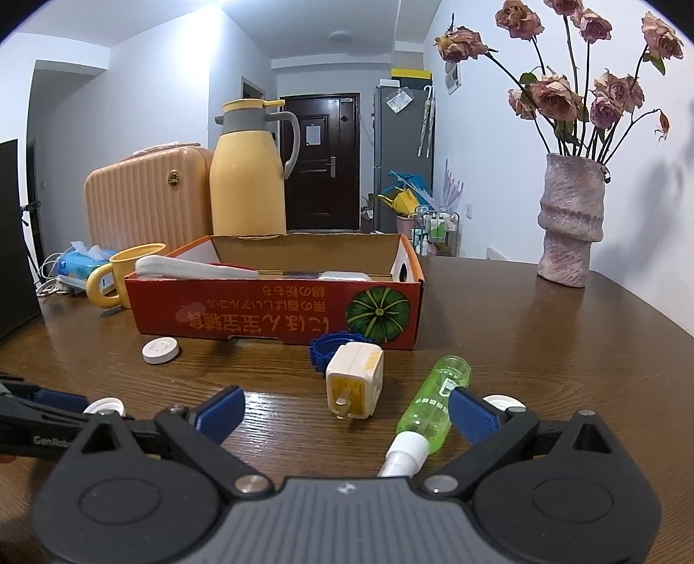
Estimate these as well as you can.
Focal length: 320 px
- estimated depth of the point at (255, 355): 29.9 cm
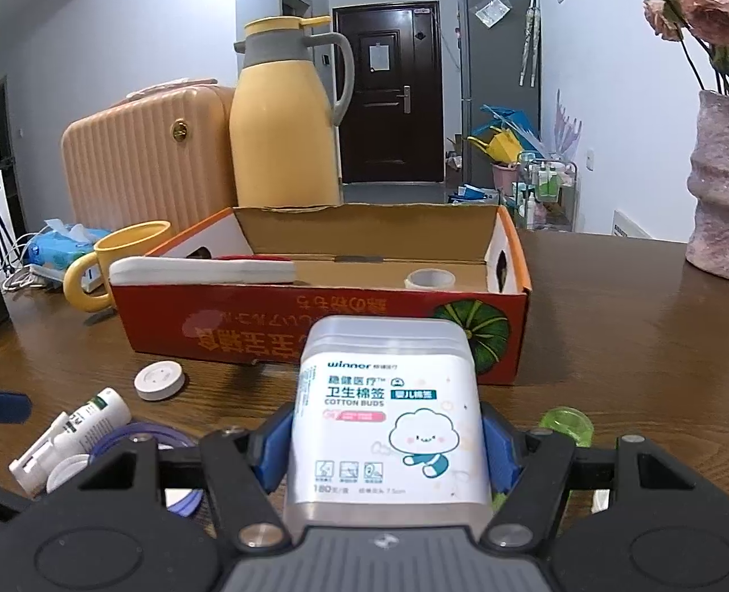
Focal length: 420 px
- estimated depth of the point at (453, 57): 382.2 cm
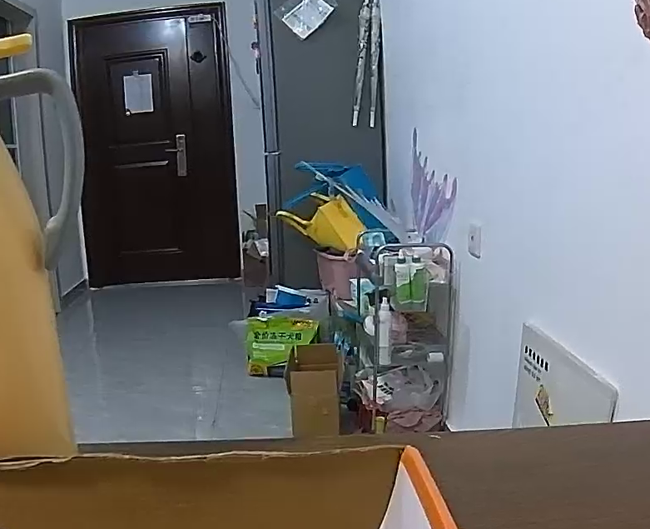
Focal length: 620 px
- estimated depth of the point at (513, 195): 146.8 cm
